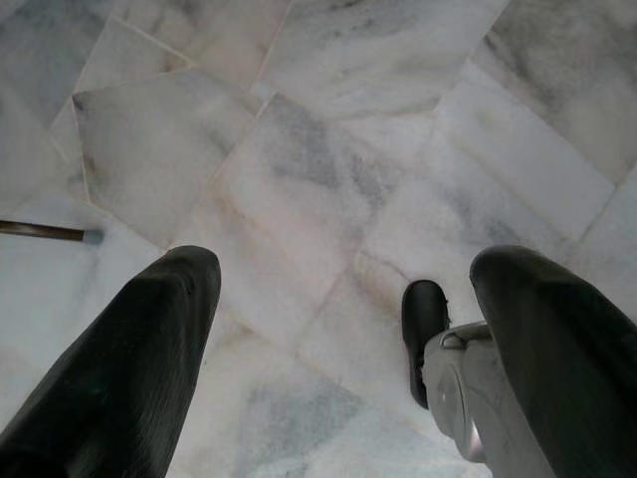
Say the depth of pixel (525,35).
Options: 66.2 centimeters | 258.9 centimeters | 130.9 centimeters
66.2 centimeters
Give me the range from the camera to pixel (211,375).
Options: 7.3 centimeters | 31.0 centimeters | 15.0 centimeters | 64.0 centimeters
64.0 centimeters
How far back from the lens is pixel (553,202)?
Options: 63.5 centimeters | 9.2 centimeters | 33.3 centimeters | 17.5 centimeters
63.5 centimeters
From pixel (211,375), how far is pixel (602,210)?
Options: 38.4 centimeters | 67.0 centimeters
67.0 centimeters
